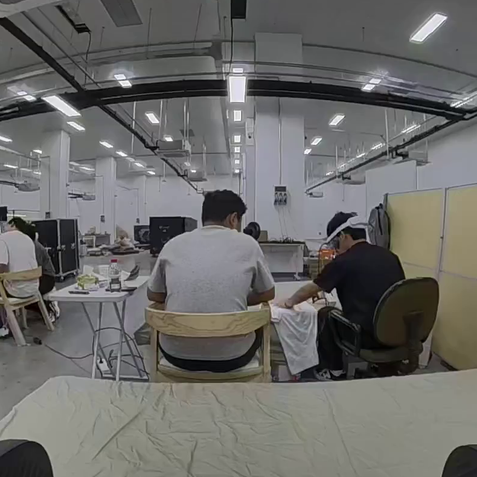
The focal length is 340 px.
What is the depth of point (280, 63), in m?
5.986
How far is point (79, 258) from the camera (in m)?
6.967
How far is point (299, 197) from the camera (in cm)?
673.6
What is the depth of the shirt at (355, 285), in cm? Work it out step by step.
Real span ≈ 41.1 cm
Opposite edges: (341, 307), (382, 247)
Span in the image = √((382 − 341)² + (307 − 247)²) = 73 px
Distance from the camera = focal length × real span / span in the image = 340 × 41.1 / 73 = 191.4 cm
